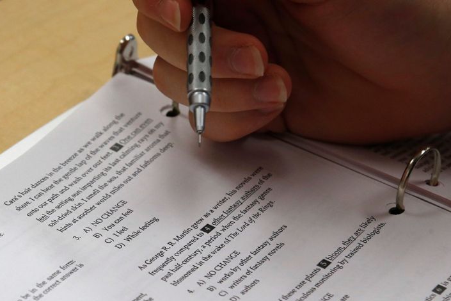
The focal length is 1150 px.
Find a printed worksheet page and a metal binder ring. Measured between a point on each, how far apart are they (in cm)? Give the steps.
Printed worksheet page: pixel (180, 292), depth ≈ 30.6 cm
Metal binder ring: pixel (409, 171), depth ≈ 33.2 cm
Gap across the image ≈ 7.6 cm
Depth gap = 33.2 - 30.6 = 2.6 cm
Straight-line distance = √(gap across the image² + depth gap²) = √(7.6² + 2.6²) = 8.0 cm
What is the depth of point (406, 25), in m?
0.351
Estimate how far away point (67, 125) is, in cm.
36.2
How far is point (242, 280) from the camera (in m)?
0.310
